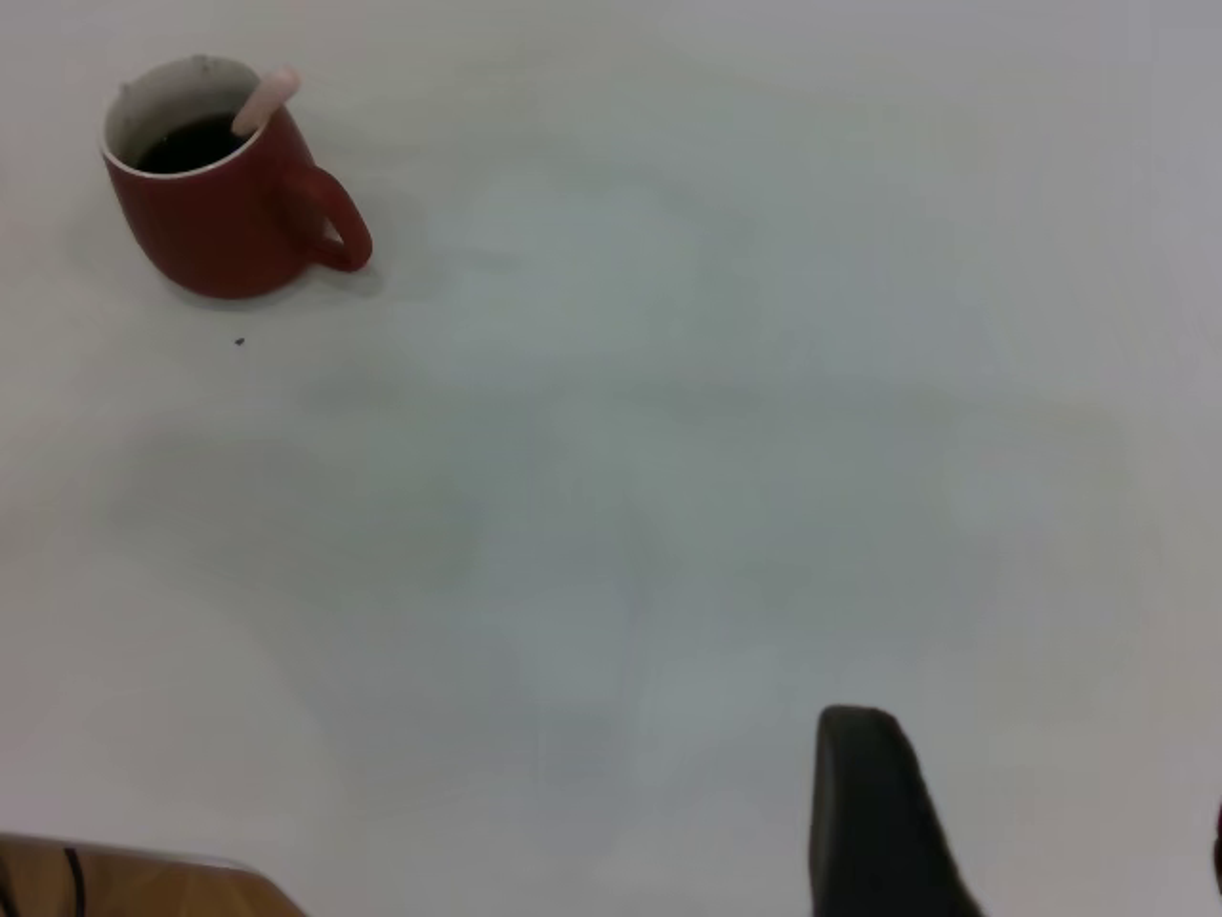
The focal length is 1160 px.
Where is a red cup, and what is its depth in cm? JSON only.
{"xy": [231, 228], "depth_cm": 48.4}
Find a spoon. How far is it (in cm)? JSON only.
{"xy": [277, 86], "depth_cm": 47.6}
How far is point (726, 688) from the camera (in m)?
0.435
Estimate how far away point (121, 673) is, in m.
0.441
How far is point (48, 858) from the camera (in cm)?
40.8
